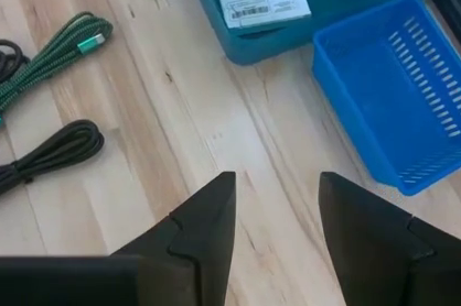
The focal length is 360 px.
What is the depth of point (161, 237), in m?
0.06
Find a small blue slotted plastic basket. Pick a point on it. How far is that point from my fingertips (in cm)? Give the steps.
Where the fingertips would meet: at (279, 185), depth ≈ 10.9 cm
Small blue slotted plastic basket: at (418, 119), depth ≈ 35.0 cm
Ahead = object depth - fingertip depth = 35.0 - 10.9 = 24.1 cm
Right of the fingertips ≈ 16.0 cm
Down from the fingertips ≈ -2.4 cm
Total distance = sqrt(ahead^2 + right^2 + down^2) = sqrt(24.1^2 + 16.0^2 + (-2.4)^2) = 29.0 cm
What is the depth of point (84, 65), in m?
0.33
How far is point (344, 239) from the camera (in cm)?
8.6
